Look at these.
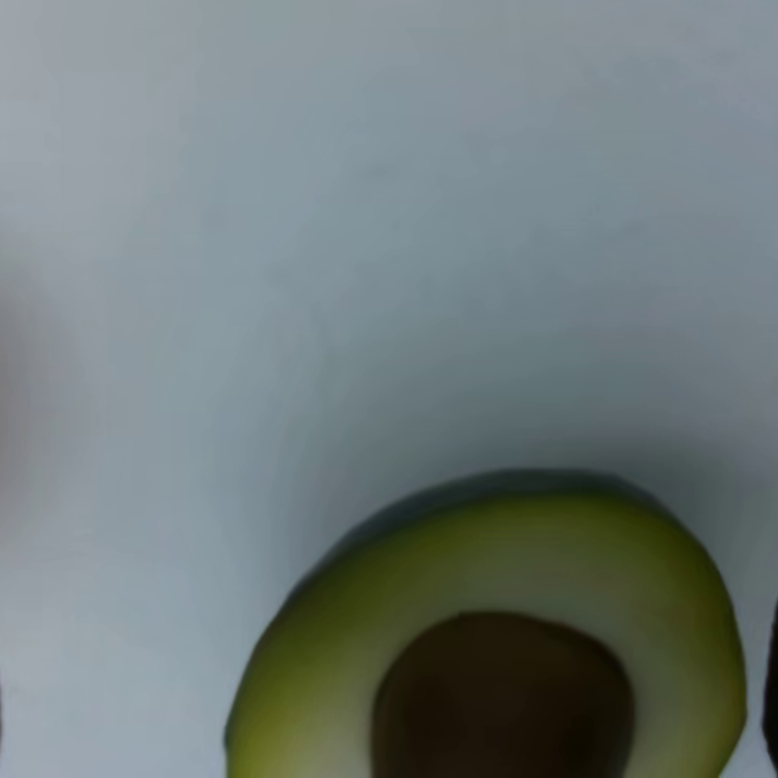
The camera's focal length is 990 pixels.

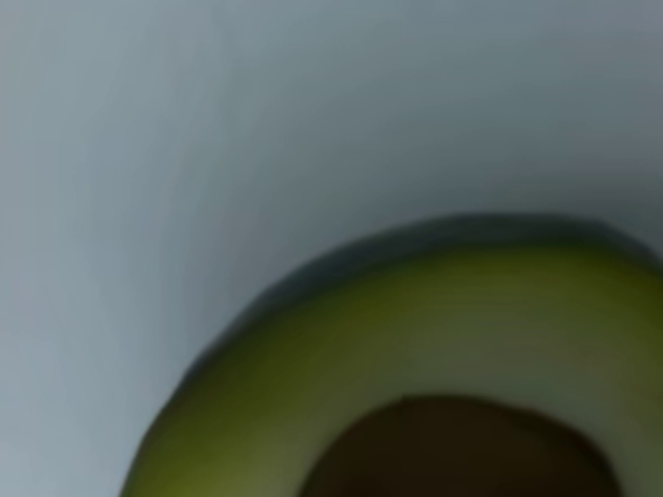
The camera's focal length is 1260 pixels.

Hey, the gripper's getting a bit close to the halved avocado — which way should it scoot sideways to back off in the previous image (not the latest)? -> Left
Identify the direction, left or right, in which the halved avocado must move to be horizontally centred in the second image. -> Left
